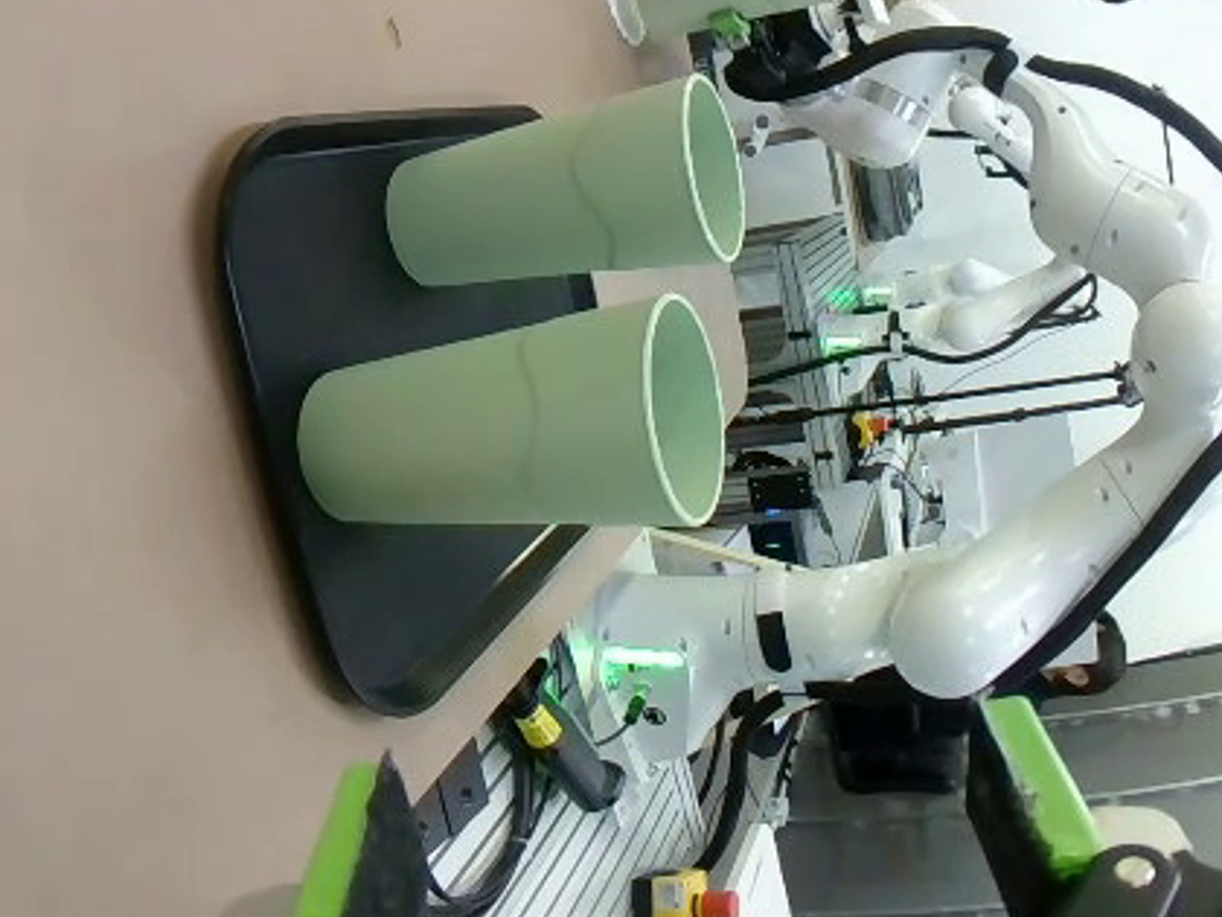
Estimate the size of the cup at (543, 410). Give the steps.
True size ≈ 16.8 cm
Edges: (304, 410), (723, 410)
Size in pixels = 723 − 304 = 419 px
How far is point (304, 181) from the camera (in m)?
0.420
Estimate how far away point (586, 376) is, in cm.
35.3
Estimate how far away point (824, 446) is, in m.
2.500
